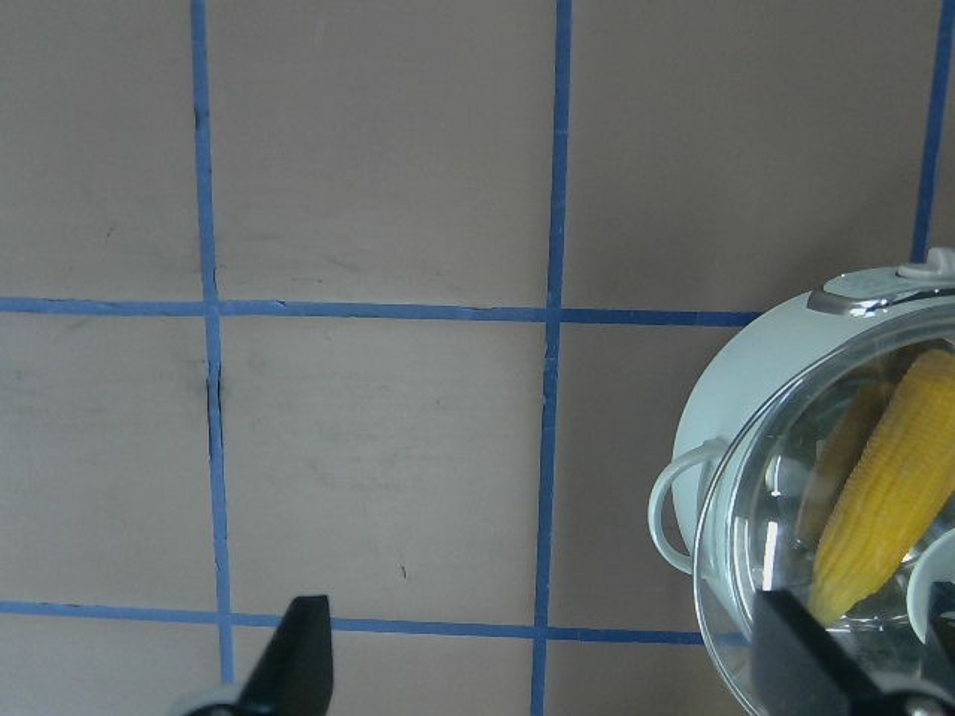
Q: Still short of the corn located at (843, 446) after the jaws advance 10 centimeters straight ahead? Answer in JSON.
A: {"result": true}
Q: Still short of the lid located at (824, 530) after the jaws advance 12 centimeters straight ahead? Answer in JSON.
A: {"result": true}
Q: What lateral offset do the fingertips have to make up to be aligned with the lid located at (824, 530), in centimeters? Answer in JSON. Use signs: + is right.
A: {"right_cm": 19.8}
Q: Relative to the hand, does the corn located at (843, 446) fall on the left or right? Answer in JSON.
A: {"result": "right"}
